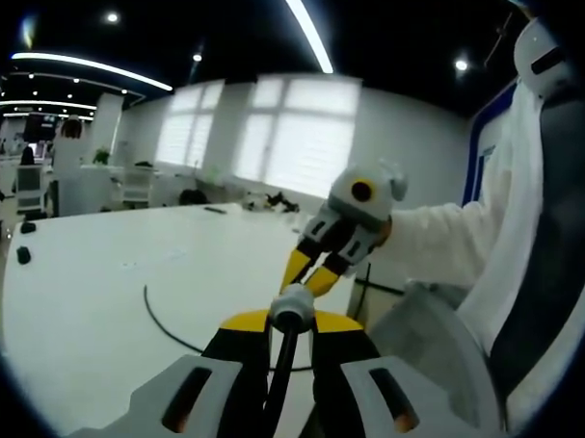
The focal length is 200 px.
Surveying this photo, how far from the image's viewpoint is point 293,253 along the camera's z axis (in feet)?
0.67

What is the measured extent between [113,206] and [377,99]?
3.86 metres

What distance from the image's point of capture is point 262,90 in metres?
2.63

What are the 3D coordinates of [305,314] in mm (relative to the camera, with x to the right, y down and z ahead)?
(6, 46, 91)

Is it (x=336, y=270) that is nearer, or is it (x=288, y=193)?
(x=336, y=270)

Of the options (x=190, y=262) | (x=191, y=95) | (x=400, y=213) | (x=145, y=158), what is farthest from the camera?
(x=145, y=158)

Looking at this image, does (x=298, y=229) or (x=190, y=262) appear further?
(x=298, y=229)

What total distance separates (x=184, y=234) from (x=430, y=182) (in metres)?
2.54

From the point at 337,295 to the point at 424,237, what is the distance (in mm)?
455

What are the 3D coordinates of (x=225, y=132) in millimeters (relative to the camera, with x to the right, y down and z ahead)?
(-1064, -1376, 2902)

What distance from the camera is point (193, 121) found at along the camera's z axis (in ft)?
10.18

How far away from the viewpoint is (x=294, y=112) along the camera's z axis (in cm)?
252.1

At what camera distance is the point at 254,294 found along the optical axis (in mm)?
555

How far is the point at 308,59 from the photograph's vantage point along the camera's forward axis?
225.2 cm

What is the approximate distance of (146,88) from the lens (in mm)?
3169

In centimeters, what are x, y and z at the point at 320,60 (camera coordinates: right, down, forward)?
(32.9, -181.6, 179.5)

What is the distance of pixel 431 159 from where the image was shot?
6.582 ft

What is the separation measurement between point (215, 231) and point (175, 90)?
419.8 centimetres

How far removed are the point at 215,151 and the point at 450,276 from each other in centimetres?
333.8

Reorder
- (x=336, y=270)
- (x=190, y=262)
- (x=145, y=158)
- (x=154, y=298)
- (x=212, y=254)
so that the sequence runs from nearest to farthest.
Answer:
1. (x=336, y=270)
2. (x=154, y=298)
3. (x=190, y=262)
4. (x=212, y=254)
5. (x=145, y=158)

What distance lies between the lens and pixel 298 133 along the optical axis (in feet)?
8.34

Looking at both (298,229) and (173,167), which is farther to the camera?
(173,167)

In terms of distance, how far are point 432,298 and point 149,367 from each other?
48.1cm
